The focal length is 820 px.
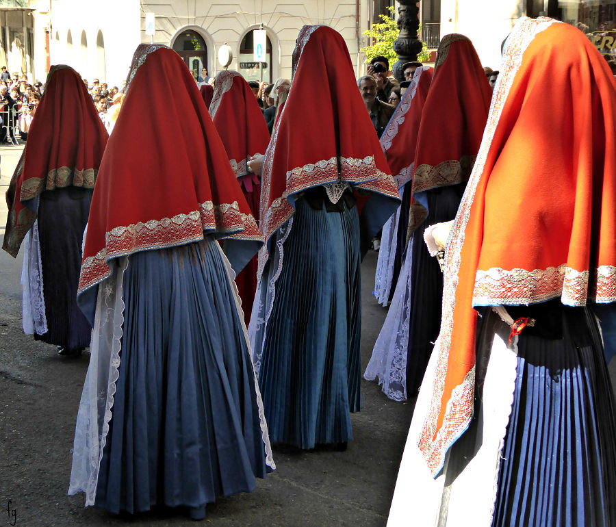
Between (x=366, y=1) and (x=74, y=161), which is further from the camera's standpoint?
(x=366, y=1)

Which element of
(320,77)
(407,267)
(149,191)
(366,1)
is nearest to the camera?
(149,191)

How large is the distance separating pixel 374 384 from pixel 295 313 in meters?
1.37

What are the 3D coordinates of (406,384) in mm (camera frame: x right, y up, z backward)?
(629, -768, -5199)

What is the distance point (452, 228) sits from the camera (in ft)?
8.67

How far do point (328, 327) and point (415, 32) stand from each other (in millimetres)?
7307

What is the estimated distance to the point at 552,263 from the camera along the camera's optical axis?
2.39m

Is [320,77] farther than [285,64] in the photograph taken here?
No

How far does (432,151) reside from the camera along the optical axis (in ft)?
16.2

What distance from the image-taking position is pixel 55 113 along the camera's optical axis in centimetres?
577

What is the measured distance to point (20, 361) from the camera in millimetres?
6004

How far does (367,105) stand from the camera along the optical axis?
8656mm

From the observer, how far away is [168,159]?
11.2ft

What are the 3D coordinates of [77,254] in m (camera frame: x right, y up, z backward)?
(-1.72, 0.06, -6.09)

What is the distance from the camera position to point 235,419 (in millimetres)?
3564

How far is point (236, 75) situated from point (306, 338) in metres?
2.76

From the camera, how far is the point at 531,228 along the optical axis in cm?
233

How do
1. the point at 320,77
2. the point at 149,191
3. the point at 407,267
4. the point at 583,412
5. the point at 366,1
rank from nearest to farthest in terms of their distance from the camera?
1. the point at 583,412
2. the point at 149,191
3. the point at 320,77
4. the point at 407,267
5. the point at 366,1

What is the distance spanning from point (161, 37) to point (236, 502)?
29.9 metres

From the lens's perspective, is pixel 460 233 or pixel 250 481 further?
pixel 250 481

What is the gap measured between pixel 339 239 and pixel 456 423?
1.92 meters

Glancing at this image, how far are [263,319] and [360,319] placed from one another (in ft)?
1.75

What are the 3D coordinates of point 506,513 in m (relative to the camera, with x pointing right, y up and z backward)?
(0.61, -0.77, -2.51)
